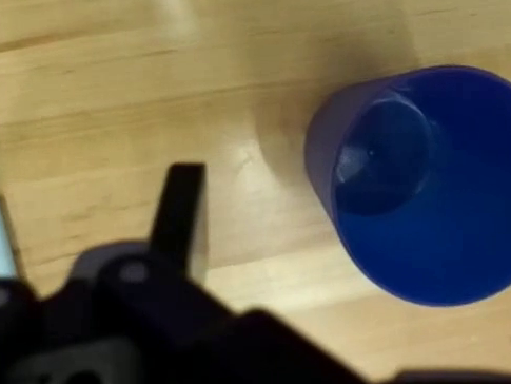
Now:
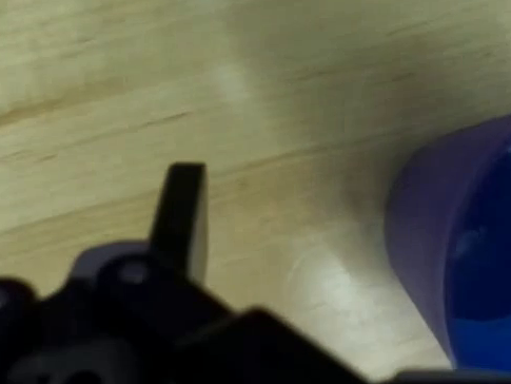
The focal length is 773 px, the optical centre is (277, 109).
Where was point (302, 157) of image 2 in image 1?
[253, 90]
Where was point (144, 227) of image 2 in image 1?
[136, 128]
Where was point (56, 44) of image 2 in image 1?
out of view
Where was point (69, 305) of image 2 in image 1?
on the gripper
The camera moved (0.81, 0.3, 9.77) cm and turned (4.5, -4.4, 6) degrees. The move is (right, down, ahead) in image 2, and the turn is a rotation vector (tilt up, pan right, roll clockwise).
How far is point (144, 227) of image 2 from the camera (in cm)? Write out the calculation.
In image 1: (136, 128)
Lens distortion: small
Without the rotation = (136, 128) rotated by (-4.5, 4.4, -6) degrees = (202, 200)
Shift in x = 202 - 144 = 58 px
Pixels from centre = 202 - 277 = -75 px
Depth = (focal length * move right - pixels from centre * move ahead) / shift = (773 * 0.81 - (-75) * 9.77) / 58 = (626.13 - (-732.75)) / 58 = 1358.88 / 58 = 23.4 cm
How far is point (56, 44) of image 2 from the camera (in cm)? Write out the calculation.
In image 1: out of view, so can't triangulate
Estimated depth: about 24.1 cm
